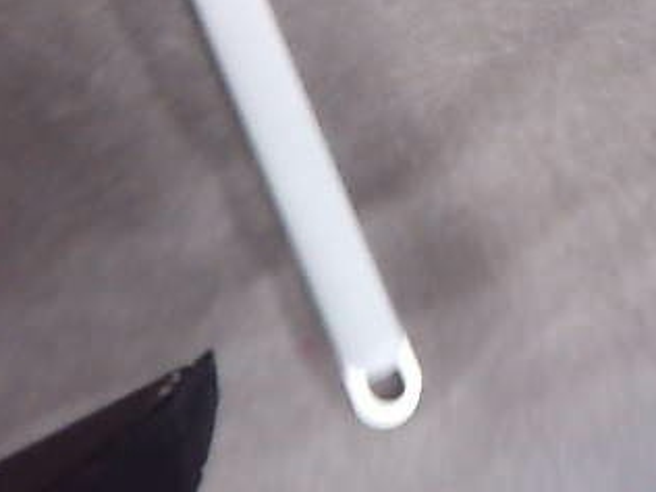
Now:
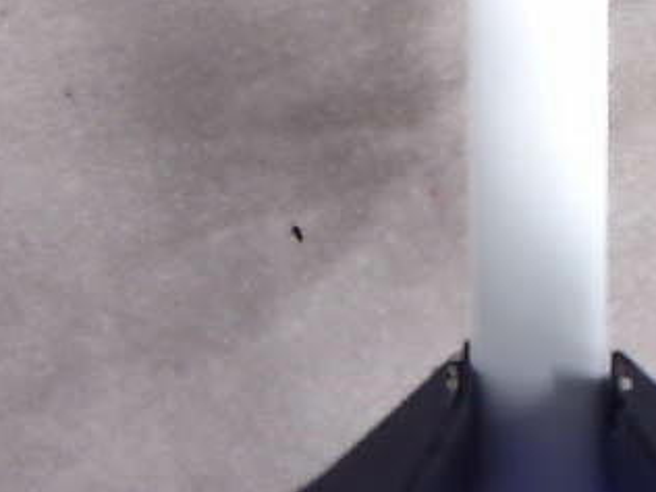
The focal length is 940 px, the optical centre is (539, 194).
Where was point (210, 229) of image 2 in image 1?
[42, 409]
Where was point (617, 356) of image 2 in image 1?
on the gripper
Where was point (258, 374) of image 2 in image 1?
out of view
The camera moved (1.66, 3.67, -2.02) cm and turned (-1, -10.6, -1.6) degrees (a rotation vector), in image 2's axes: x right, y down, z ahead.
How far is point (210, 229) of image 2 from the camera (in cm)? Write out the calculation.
Same point in image 1: (42, 409)
Lens distortion: small
Without the rotation = (42, 409) rotated by (1, 10.6, 1.6) degrees = (243, 366)
Parallax in y = 366 - 229 = 137 px
Pixels from centre = 366 - 194 = 172 px
Depth = (focal length * move down - pixels from centre * move ahead) / parallax = (940 * 3.67 - 172 * (-2.02)) / 137 = (3449.8 - (-347.44)) / 137 = 3797.24 / 137 = 27.7 cm
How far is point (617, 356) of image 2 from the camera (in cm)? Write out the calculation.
Same point in image 1: it moves with the camera, so can't triangulate
Depth ≈ 12.9 cm
